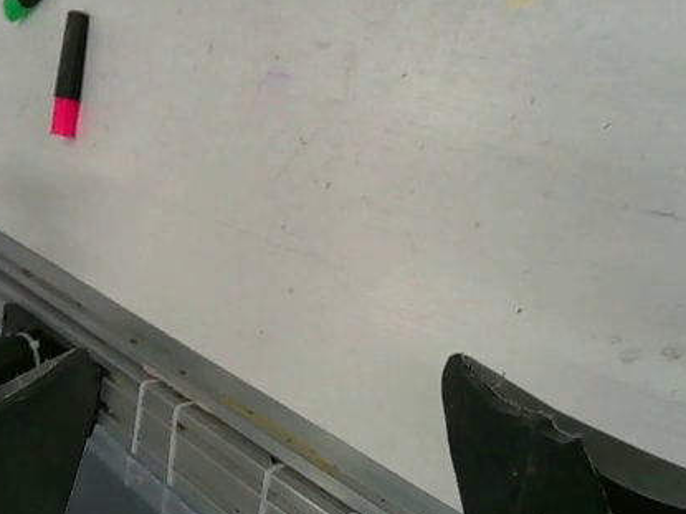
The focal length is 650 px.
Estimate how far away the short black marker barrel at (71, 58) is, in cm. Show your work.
Physical span ≈ 10.4 cm
Opposite edges: (63, 136), (77, 11)
Span in pixels = √((77 − 63)² + (136 − 11)²) = 126 px
Distance from the camera = focal length × physical span / span in pixels = 650 × 10.4 / 126 = 53.7 cm
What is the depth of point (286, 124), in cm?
38.2
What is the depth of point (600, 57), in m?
0.255
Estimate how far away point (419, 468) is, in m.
0.324
